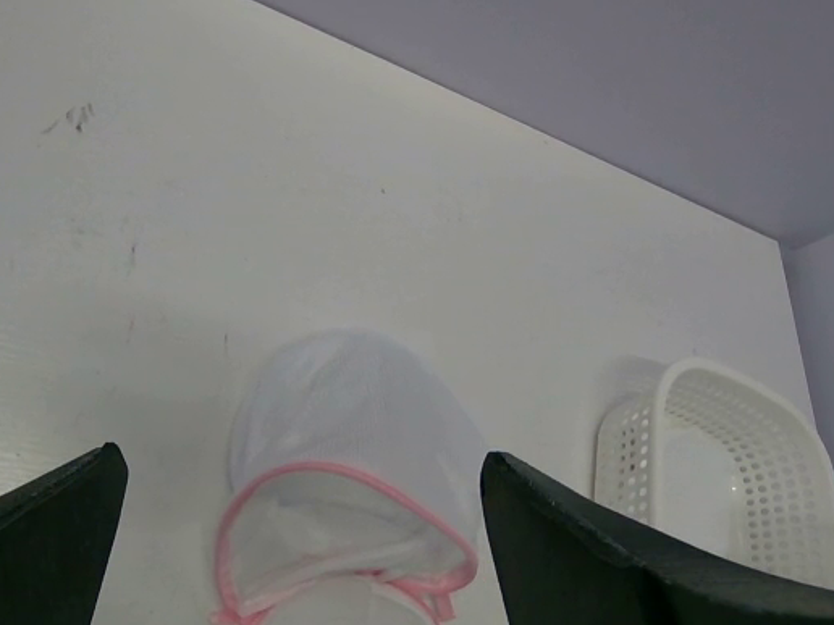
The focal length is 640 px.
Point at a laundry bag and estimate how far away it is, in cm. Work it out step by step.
Pixel: (345, 546)
Edge pixels: (215, 547), (477, 558)
Apparent size = sqrt((477 - 215)**2 + (558 - 547)**2) = 262 px
Physical size ~ 17.0 cm
Distance from the camera = focal length * physical size / apparent size = 640 * 17.0 / 262 = 41.5 cm
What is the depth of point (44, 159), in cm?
42.0
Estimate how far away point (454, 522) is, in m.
0.478
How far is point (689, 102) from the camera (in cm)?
61.3
